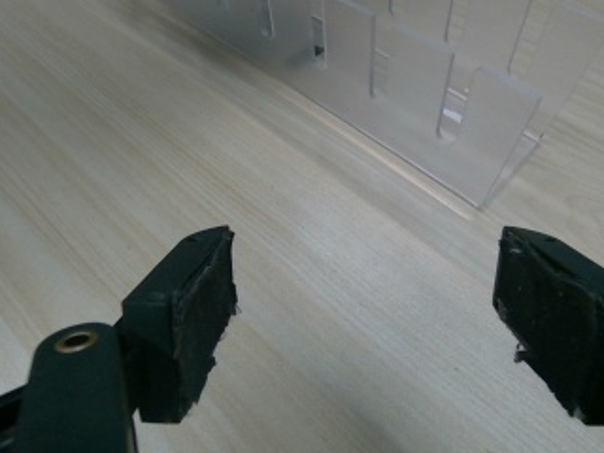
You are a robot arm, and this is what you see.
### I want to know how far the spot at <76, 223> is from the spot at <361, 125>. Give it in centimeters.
about 14.6 cm

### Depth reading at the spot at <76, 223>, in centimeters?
about 19.5 cm

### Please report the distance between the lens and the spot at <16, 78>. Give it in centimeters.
about 25.4 cm

